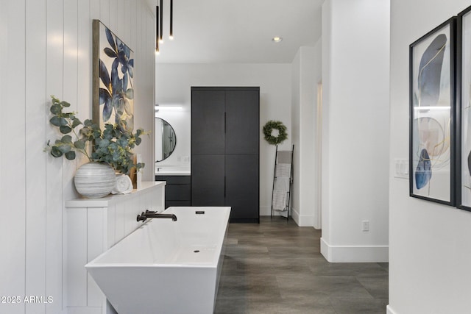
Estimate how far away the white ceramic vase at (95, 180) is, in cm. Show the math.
Edge pixels: (73, 179), (116, 179)
Real size: about 25.2 cm
Size in pixels = 116 - 73 = 43 px
Focal length: about 320 px
Distance = focal length * real size / size in pixels = 320 * 25.2 / 43 = 187.5 cm
